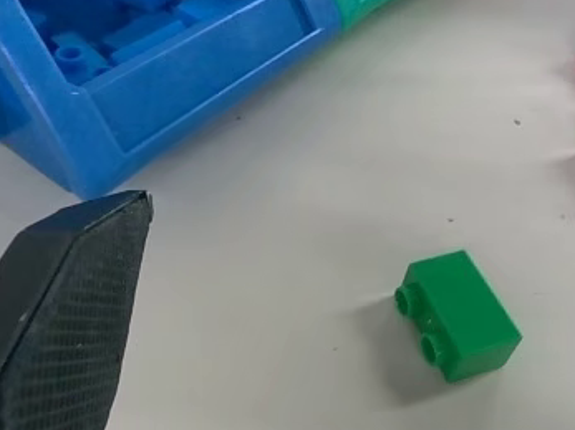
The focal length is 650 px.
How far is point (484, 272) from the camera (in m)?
0.201
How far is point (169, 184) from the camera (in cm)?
21.1
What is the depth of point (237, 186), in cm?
21.3
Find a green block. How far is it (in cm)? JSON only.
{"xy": [459, 313], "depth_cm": 17.1}
